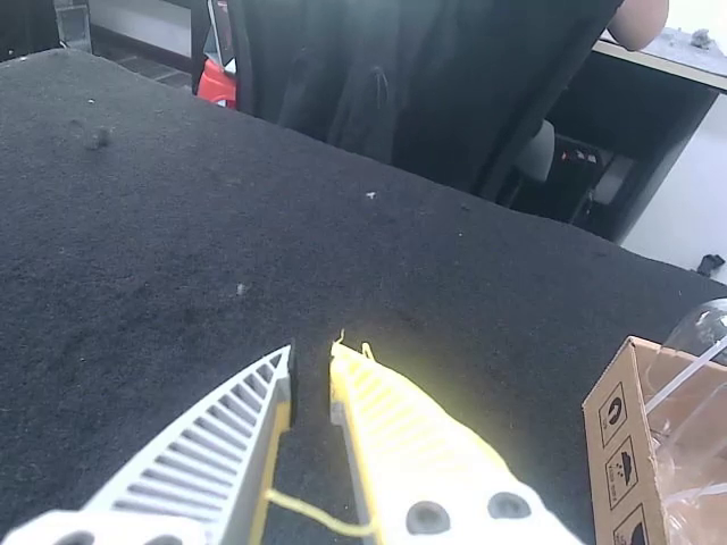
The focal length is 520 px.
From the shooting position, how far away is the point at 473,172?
0.695 m

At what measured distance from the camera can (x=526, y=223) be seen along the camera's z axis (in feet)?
1.598

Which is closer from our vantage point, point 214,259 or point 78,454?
point 78,454

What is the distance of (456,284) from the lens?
39.5cm

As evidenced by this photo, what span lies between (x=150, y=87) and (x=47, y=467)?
44.2cm

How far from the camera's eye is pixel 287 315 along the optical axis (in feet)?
1.103

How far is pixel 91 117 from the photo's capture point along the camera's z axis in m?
0.490

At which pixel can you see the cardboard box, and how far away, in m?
[604,450], 0.268 m

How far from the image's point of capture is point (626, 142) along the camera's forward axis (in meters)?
1.306

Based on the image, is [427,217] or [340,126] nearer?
[427,217]

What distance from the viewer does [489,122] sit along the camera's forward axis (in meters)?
0.647

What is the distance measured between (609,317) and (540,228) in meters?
0.116

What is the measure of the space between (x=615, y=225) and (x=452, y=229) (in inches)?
46.34

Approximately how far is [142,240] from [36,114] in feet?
0.712

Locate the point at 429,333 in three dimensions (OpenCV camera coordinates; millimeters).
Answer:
(54, 45, 348)

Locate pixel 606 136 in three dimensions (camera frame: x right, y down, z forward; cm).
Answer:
(64.2, -32.6, 130.4)

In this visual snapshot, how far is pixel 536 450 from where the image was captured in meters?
0.289

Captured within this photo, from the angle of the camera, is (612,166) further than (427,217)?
Yes
